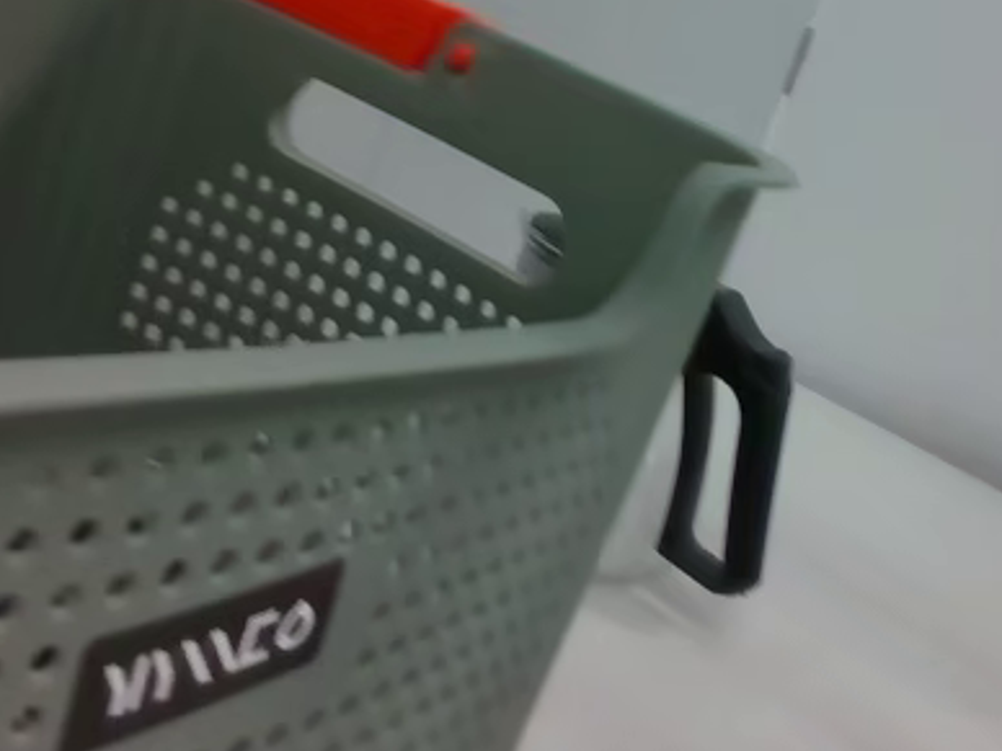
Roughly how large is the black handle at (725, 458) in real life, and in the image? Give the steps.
Physical span ≈ 10.2 cm
Endpoints: (705, 587), (748, 312)
Span in pixels = √((748 − 705)² + (587 − 312)²) = 278 px
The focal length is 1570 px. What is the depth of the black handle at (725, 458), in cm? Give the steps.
Depth = focal length × physical span / span in pixels = 1570 × 10.2 / 278 = 57.6 cm
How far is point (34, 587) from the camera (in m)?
0.221
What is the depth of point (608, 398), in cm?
35.2
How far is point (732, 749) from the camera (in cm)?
51.1
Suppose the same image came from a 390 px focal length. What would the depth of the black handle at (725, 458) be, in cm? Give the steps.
Depth = focal length × physical span / span in pixels = 390 × 10.2 / 278 = 14.3 cm
